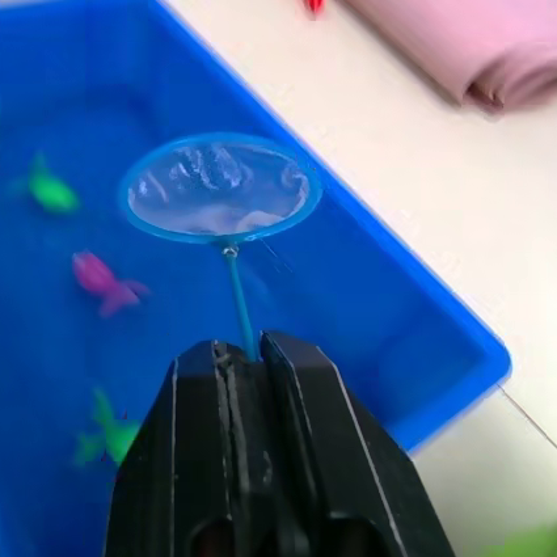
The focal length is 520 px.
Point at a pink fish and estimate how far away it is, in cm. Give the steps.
Position in the image: (119, 294)
Endpoints: (72, 269), (129, 304)
Size in pixels = sqrt((129 - 72)^2 + (304 - 269)^2) = 67 px
Actual size: about 3.2 cm
Depth = focal length * actual size / size in pixels = 520 * 3.2 / 67 = 24.8 cm
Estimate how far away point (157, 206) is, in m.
0.203
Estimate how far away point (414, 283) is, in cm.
21.1
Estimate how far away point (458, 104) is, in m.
0.442
